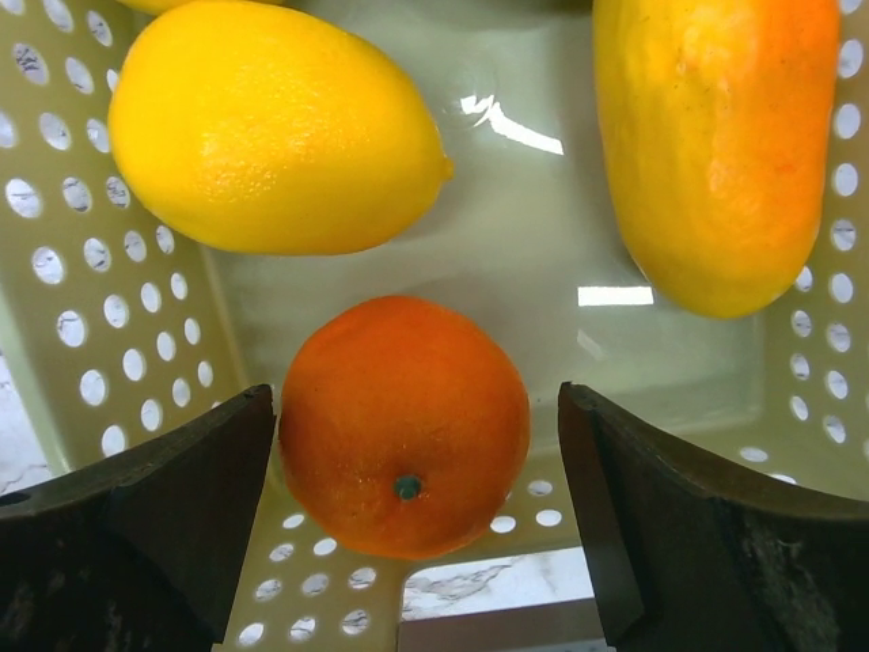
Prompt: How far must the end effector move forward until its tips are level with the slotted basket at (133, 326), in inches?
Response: 0.5 in

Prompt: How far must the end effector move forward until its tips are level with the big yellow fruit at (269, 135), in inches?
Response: 1.0 in

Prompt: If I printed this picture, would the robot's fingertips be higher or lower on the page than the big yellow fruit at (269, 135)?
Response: lower

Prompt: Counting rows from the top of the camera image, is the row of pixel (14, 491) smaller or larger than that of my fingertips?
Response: larger

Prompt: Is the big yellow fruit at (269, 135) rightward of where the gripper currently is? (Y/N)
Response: N

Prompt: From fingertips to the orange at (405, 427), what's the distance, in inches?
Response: 0.9 in

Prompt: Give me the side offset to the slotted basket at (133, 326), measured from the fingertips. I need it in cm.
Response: left: 7.6 cm

